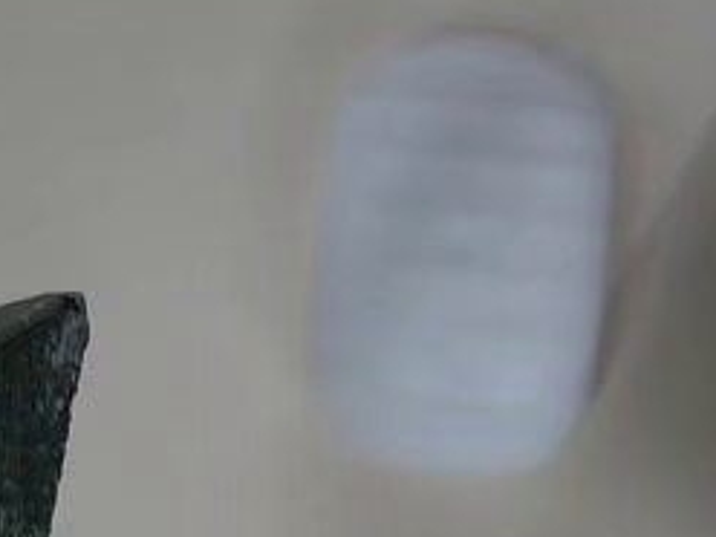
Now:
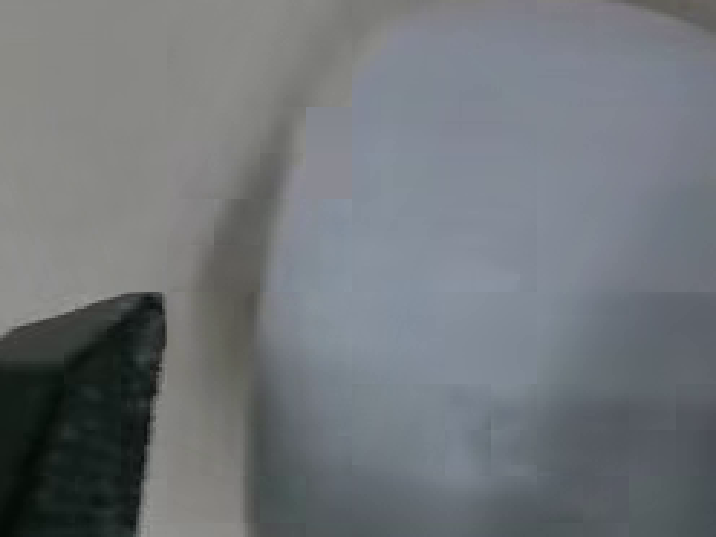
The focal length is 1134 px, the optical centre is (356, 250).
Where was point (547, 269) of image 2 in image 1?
[398, 95]
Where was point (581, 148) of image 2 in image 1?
[411, 42]
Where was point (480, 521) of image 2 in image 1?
[378, 228]
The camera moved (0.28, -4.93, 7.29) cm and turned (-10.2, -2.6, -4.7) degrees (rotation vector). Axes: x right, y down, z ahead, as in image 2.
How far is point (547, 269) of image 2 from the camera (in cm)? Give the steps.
Match in image 1: (398, 95)
Lens distortion: small
Without the rotation = (398, 95) rotated by (10.2, 2.6, 4.7) degrees = (474, -112)
Shift in y = -112 - 269 = -381 px
Pixels from centre = -112 - 250 = -362 px
Depth = (focal length * move down - pixels from centre * move ahead) / shift = (1134 * (-4.93) - (-362) * 7.29) / (-381) = (-5590.62 - (-2638.98)) / (-381) = -2951.64 / (-381) = 7.7 cm
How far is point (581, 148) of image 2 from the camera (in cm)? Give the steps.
Match in image 1: (411, 42)
Lens distortion: small
Without the rotation = (411, 42) rotated by (10.2, 2.6, 4.7) degrees = (493, -169)
Shift in y = -169 - 148 = -317 px
Pixels from centre = -169 - 250 = -419 px
Depth = (focal length * move down - pixels from centre * move ahead) / shift = (1134 * (-4.93) - (-419) * 7.29) / (-317) = (-5590.62 - (-3054.51)) / (-317) = -2536.11 / (-317) = 8.0 cm
